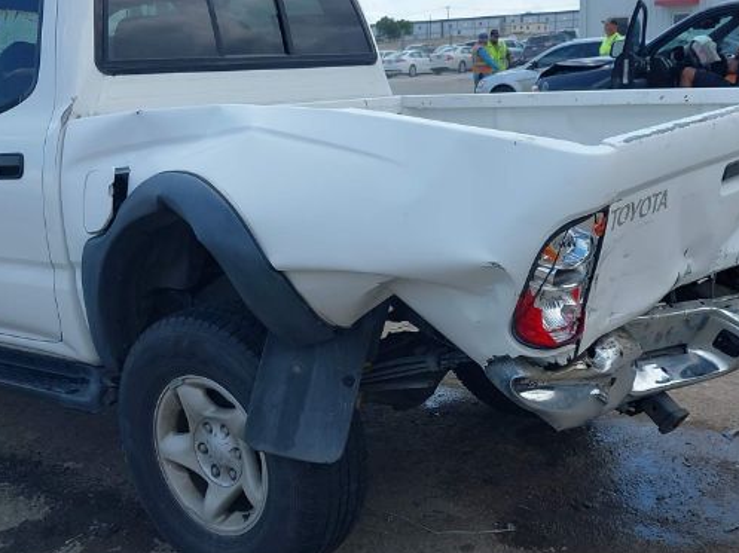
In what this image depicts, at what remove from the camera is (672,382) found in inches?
123

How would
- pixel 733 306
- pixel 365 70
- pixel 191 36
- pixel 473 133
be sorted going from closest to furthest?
pixel 473 133 < pixel 733 306 < pixel 191 36 < pixel 365 70

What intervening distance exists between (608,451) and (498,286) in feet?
6.49

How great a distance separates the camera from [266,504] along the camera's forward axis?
125 inches

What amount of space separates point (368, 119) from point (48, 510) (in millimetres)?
2239

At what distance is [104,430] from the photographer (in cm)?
497

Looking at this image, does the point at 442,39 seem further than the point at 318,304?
Yes

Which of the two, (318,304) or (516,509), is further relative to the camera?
(516,509)

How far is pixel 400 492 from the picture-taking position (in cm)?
406

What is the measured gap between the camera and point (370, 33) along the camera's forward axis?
16.4ft

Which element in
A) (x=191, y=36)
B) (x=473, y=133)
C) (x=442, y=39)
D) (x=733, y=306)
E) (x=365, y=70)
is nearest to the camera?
(x=473, y=133)

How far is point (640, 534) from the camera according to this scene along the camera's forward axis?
3606 millimetres

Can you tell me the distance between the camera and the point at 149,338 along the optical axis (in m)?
3.38

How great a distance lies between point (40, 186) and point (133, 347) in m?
0.67

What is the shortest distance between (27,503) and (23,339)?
27.0 inches

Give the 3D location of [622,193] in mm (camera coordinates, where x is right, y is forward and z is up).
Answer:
(646, 2652, 210)

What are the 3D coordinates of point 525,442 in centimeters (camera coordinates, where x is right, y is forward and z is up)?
(68, 447, -72)

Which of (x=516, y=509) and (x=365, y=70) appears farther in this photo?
(x=365, y=70)

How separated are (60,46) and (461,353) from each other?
1823mm

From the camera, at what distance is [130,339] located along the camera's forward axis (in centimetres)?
363

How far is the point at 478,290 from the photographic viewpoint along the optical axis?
8.74 feet

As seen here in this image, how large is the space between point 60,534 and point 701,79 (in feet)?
26.8

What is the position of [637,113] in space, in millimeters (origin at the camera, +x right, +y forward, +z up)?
(1049, 4078, 636)
